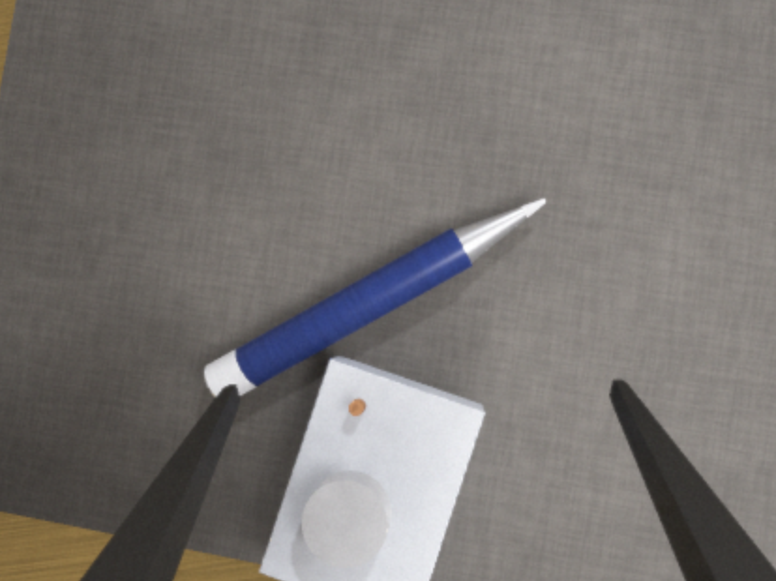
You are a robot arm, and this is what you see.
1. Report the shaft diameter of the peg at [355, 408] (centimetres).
Roughly 0.5 cm
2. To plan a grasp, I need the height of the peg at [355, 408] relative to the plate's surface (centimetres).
Roughly 0.6 cm
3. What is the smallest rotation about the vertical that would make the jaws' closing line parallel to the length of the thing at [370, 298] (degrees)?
Roughly 28°
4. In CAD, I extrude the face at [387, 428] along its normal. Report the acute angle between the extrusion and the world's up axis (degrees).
Roughly 0°
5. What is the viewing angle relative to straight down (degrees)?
Roughly 7°
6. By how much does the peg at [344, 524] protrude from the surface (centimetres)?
Roughly 1.1 cm
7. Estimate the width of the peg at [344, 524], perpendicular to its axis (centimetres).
Roughly 2.9 cm
